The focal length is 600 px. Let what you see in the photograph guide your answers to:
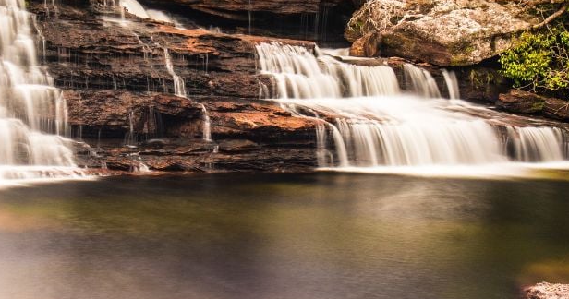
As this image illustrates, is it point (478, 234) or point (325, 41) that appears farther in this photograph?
point (325, 41)

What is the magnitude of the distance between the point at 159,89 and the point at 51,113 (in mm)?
2747

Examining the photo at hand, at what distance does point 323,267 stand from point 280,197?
3.92m

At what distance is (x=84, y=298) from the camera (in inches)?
238

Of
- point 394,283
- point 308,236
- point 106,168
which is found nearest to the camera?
point 394,283

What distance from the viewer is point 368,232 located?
949 centimetres

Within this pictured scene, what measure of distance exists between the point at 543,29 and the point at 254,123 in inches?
383

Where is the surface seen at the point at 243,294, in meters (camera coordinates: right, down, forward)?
(-0.46, 1.58, 6.47)

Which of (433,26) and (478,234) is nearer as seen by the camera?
(478,234)

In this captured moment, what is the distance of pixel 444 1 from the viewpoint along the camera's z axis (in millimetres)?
19680

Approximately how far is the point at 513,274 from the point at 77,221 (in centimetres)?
611

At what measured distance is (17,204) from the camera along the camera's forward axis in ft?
31.8

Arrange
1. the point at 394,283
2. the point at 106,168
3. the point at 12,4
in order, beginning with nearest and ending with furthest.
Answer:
the point at 394,283, the point at 106,168, the point at 12,4

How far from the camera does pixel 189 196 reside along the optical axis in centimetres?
1119

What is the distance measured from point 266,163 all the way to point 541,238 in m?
6.30

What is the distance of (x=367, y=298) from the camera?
662cm

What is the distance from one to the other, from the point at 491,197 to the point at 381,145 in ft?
11.1

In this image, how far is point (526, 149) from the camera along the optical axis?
650 inches

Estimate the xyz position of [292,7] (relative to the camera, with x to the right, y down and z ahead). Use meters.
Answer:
(0.21, -4.83, 20.67)

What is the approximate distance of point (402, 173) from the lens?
14.6 meters

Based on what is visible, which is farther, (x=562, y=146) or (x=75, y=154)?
(x=562, y=146)

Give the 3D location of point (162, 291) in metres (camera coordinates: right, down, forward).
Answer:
(-1.35, 1.56, 6.45)

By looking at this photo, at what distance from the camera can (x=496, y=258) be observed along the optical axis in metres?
8.34
